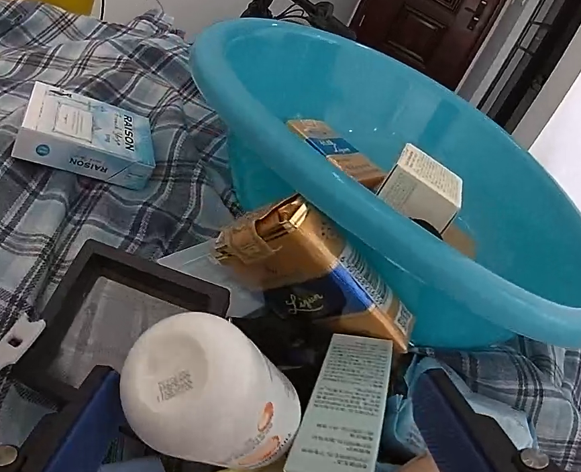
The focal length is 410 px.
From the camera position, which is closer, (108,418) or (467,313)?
(108,418)

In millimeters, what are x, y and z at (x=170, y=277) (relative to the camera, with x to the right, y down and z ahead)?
(-49, 17, 165)

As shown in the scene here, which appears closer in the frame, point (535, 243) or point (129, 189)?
point (129, 189)

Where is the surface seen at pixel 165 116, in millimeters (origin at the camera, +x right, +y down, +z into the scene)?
(-92, -90, 289)

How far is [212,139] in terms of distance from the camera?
1.036ft

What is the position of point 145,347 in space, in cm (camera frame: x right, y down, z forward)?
(-3.6, 2.8, 9.7)

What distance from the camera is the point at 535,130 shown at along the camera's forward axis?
4.303ft

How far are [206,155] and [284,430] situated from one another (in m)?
0.21

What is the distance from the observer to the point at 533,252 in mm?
315

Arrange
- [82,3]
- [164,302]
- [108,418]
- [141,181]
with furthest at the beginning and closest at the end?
[82,3]
[141,181]
[164,302]
[108,418]

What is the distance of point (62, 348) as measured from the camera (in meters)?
0.14

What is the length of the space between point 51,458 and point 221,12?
5.584 feet

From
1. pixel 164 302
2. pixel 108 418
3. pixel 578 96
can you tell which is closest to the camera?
pixel 108 418

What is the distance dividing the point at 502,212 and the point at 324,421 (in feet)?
1.02

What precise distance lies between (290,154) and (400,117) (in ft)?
0.96

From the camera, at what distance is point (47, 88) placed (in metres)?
0.22

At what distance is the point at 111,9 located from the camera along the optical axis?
2.963ft

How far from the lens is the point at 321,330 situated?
18.3cm

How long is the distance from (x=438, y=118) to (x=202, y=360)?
15.06 inches

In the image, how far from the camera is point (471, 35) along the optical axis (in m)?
3.33

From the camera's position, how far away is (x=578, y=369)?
0.26 meters

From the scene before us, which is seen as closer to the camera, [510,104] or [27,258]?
[27,258]

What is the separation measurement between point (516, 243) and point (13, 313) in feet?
1.23
